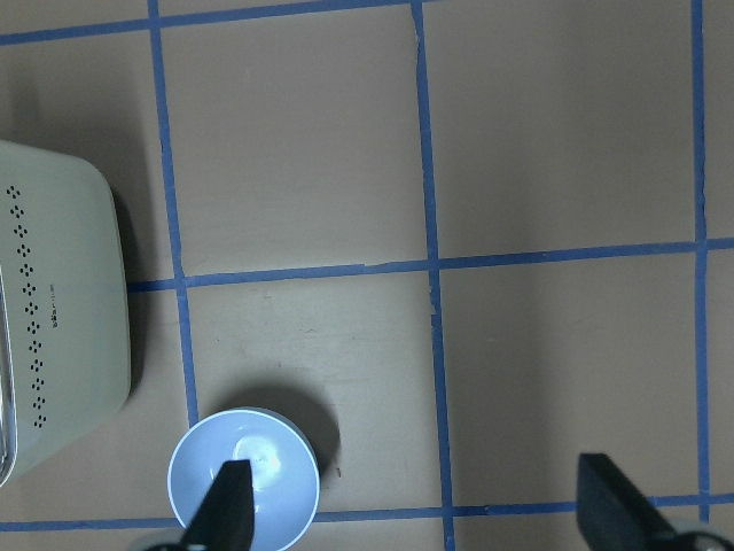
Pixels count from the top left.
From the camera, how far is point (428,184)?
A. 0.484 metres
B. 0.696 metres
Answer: A. 0.484 metres
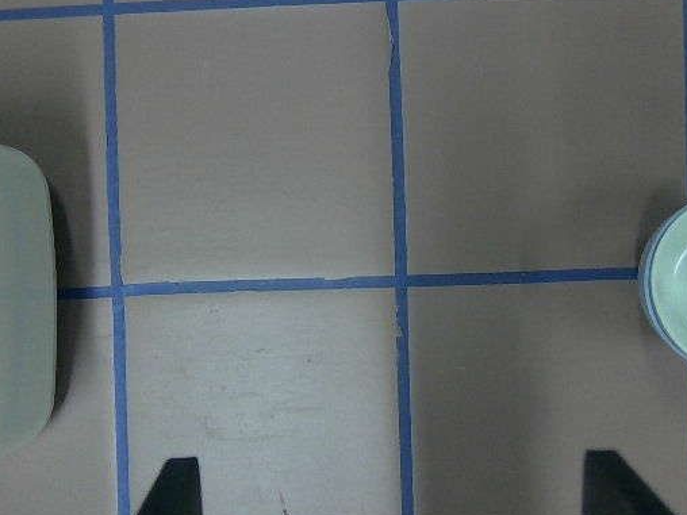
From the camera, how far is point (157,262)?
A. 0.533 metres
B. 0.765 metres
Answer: A. 0.533 metres
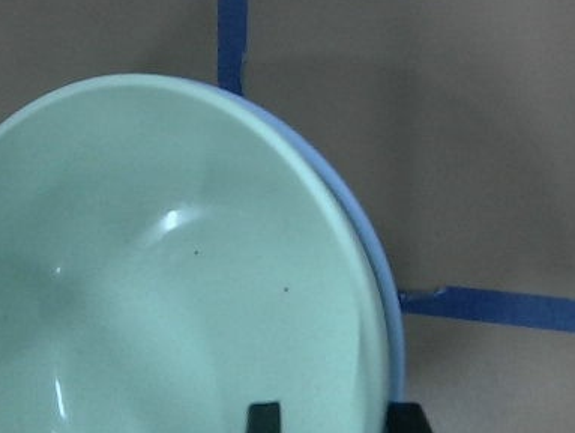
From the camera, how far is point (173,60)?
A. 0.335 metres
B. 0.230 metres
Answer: B. 0.230 metres
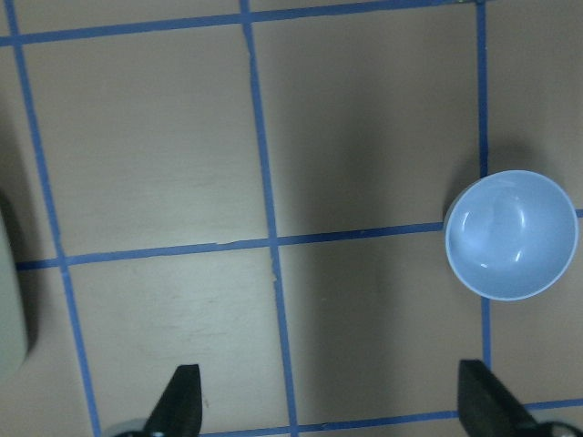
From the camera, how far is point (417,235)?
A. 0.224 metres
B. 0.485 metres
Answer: B. 0.485 metres
